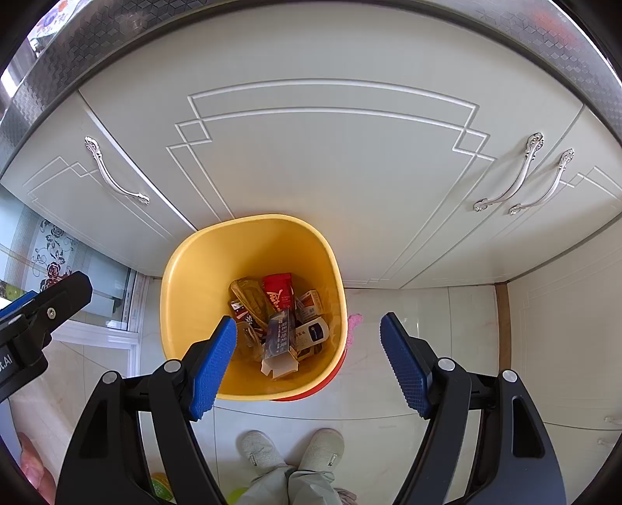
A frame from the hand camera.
Compare the depth of point <420, 174> and point <460, 375>. Which is farther?
point <420, 174>

From the camera's point of view, is point <205, 439> or point <413, 394> farther away?
point <205, 439>

I need to know: is point <275, 307> nearer the camera than point <406, 300> is?
yes

